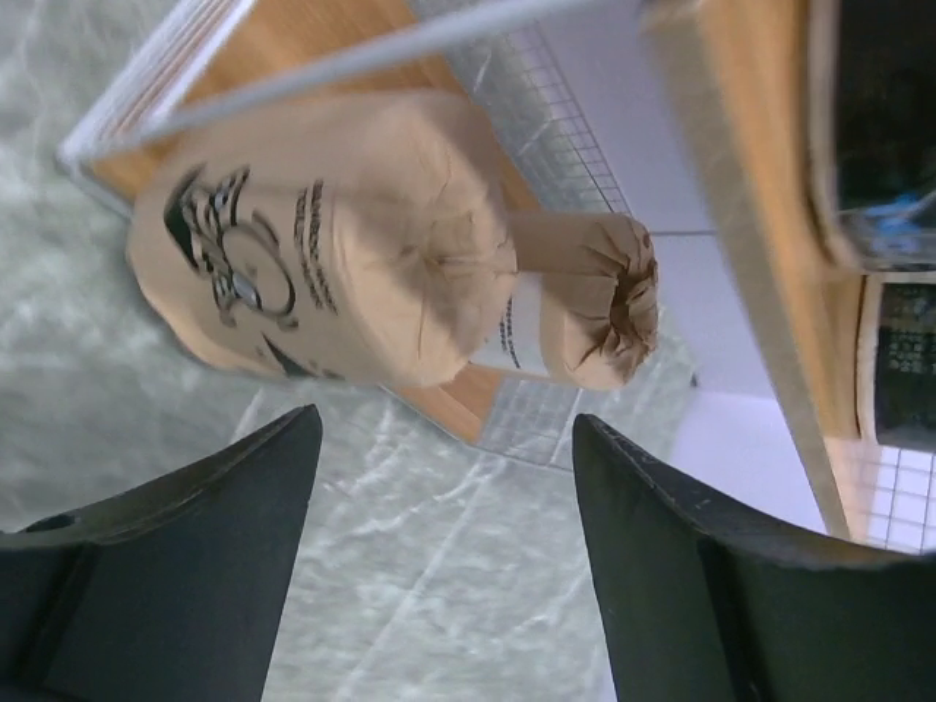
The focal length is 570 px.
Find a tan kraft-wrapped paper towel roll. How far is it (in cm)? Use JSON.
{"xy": [323, 237], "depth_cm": 16.4}
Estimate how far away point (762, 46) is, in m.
0.083
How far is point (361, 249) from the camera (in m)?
0.166
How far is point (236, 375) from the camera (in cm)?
28.9
